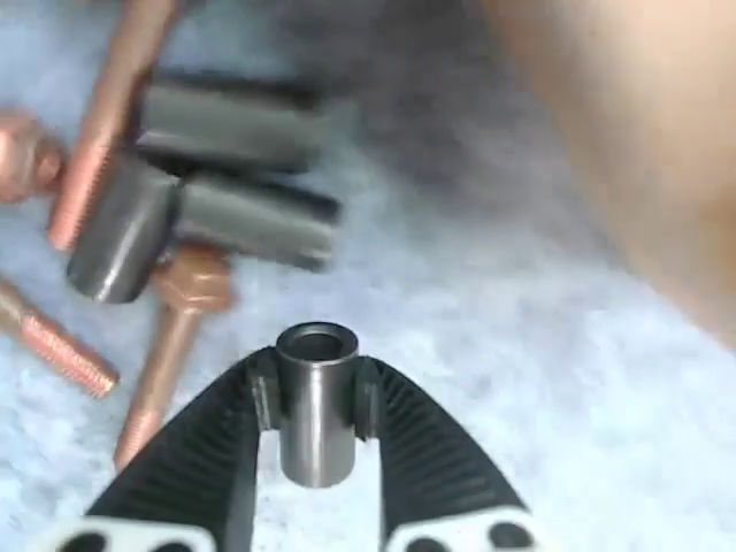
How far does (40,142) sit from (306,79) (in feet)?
0.196

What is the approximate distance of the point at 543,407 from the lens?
0.157 meters

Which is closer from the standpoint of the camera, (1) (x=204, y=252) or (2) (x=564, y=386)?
(1) (x=204, y=252)

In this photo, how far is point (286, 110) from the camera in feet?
0.366

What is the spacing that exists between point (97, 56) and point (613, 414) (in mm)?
167

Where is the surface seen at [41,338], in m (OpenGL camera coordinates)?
(-0.081, -0.018, -0.134)

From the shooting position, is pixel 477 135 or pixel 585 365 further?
pixel 585 365

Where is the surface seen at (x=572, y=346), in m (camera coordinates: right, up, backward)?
(0.060, -0.023, -0.150)

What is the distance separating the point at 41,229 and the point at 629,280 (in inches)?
5.97

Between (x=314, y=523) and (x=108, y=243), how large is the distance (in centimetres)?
11.2

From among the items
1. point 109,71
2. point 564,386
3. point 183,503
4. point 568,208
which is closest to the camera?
point 183,503

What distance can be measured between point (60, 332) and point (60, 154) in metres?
0.047

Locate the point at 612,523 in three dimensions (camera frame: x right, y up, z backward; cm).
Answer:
(8.5, -8.7, -17.7)

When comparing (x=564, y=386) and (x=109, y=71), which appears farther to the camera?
(x=564, y=386)

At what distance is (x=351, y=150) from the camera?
0.125 m

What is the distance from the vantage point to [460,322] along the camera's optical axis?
145 millimetres

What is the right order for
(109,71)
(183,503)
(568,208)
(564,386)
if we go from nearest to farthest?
(183,503)
(109,71)
(568,208)
(564,386)

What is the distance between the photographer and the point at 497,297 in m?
0.142

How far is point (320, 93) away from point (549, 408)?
0.366 ft

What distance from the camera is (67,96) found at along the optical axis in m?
0.117

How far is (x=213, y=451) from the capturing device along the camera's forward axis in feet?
0.299

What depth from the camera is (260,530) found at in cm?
17.0

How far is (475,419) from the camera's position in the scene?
0.158m
